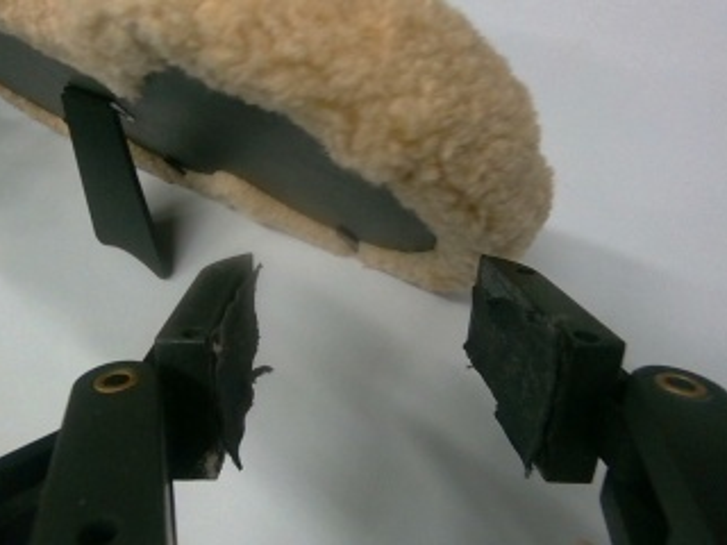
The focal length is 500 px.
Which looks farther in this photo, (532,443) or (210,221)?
(210,221)

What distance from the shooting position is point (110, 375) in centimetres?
6.7

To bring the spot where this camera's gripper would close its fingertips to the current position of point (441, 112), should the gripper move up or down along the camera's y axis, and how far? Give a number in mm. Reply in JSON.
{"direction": "up", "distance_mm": 32}

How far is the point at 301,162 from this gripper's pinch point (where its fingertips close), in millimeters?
43

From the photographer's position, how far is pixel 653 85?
0.212 metres

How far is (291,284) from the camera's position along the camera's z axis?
0.617ft

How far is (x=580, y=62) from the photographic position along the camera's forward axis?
22.7cm

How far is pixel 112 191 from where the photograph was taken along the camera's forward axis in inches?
7.43

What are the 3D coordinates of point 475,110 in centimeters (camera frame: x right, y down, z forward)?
(1.8, -2.7, 8.4)

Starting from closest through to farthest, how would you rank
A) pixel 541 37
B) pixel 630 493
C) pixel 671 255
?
pixel 630 493, pixel 671 255, pixel 541 37

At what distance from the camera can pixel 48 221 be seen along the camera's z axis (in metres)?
0.233

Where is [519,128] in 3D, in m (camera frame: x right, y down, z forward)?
(0.028, -0.026, 0.091)

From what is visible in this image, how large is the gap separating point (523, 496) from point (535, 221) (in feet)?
0.262

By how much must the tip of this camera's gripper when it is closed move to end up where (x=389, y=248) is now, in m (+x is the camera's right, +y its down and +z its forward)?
(0.011, -0.015, 0.057)

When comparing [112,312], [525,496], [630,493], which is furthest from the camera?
[112,312]

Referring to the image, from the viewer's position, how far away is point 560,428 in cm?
7.7

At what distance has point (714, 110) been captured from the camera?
20.0cm

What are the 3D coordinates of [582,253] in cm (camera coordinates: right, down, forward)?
(7.4, -0.7, 17.5)

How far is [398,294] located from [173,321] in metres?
0.112

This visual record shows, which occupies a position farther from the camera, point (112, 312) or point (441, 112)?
point (112, 312)

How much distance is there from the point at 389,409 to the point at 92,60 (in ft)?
0.413

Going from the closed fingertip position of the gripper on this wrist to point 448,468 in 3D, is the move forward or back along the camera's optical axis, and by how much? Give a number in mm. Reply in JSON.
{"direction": "forward", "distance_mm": 32}

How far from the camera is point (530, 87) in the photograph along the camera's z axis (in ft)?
0.733

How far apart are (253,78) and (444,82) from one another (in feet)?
0.101

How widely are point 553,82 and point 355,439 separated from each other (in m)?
0.173

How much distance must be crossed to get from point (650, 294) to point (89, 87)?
19.6 cm

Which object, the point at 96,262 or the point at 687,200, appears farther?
the point at 96,262
